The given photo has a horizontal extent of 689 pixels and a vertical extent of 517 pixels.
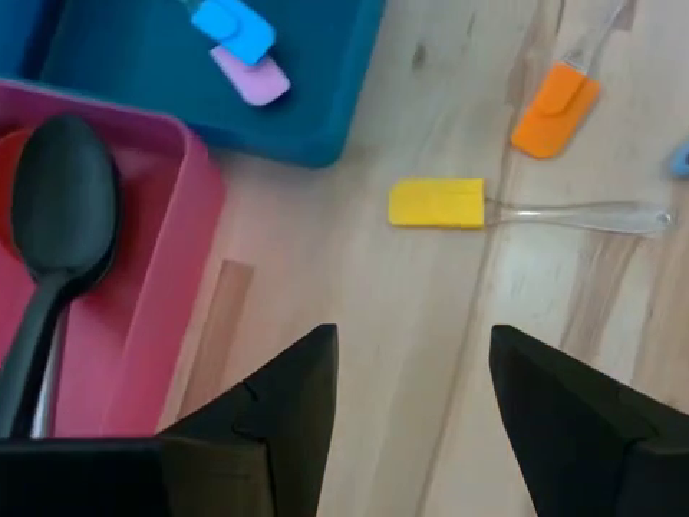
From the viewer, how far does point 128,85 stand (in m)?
0.34

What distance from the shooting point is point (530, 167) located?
286mm

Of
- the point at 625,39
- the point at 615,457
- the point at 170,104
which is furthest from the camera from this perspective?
the point at 170,104

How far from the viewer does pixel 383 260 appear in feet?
0.97

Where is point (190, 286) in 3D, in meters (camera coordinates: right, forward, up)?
(-0.098, 0.303, -0.018)

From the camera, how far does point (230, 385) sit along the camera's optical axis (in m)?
0.30

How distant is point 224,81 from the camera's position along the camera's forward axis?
0.33 m

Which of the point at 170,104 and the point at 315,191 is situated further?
the point at 170,104

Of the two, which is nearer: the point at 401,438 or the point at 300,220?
the point at 401,438

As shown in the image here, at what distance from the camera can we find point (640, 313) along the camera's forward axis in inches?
10.39

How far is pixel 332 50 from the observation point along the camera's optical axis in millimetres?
319

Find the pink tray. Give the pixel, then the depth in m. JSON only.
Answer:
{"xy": [183, 187], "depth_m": 0.260}

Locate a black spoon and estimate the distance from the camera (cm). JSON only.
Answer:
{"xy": [61, 181], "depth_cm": 29.9}

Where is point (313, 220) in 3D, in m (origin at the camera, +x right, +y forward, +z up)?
(-0.020, 0.307, 0.025)

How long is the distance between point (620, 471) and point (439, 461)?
0.782 ft

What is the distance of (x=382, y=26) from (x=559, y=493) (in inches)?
12.32

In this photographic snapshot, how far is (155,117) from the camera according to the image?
26.1 cm

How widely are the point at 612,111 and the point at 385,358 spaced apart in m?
0.21

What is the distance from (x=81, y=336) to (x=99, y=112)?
0.492 ft
